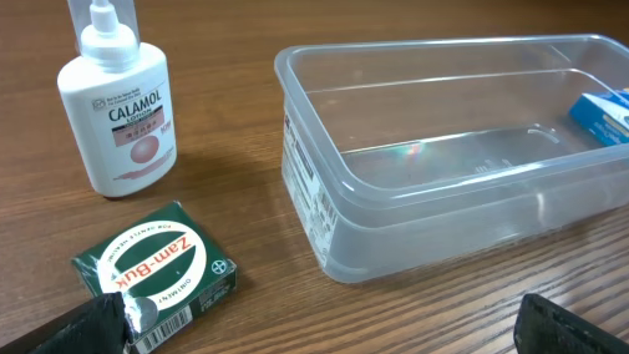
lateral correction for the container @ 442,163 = right
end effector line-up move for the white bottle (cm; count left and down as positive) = [+11.3, -1.9]
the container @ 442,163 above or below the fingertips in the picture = above
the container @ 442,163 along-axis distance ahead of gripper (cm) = 24.7
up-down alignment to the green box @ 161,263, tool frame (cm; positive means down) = +6.8
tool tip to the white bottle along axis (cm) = 14.4
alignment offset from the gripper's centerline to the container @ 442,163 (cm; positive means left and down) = [-10.2, +7.6]
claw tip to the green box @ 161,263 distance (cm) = 15.0
